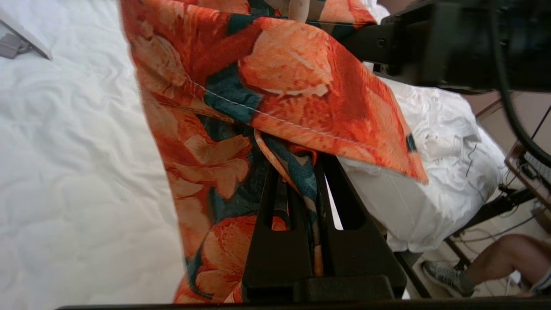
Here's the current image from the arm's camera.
Q1. Distance from the surface at (468, 258) to the surface at (24, 91)? Give it in centimetres. Digits only.
A1. 212.9

Q2. So how far away from us is the surface at (38, 254) in this picture? Give it in centimetres. Digits only.
A2. 35.0

Q3. Quick one: depth of the surface at (468, 258)? Give it in centimetres. Digits only.
A3. 168.5

Q4. The surface at (24, 91) is it farther from camera than the surface at (34, 212)?
A4. yep

Q5. Given 61 centimeters, is the surface at (394, 235) nearer the camera than that?
A5. nope

Q6. Could you estimate how far the surface at (504, 202) is from the camera? Give it in centimetres. Digits only.
A6. 130.4

